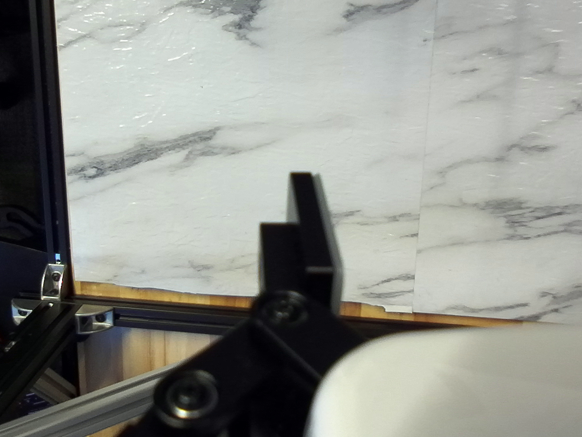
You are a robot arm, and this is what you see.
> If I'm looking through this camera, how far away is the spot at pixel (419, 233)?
0.529m
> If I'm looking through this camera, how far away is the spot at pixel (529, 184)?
0.510m
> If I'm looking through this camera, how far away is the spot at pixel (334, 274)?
0.113m
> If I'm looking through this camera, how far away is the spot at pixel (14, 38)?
1.356m
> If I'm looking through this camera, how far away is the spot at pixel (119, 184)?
0.535m
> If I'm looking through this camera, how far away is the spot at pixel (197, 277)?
0.556m
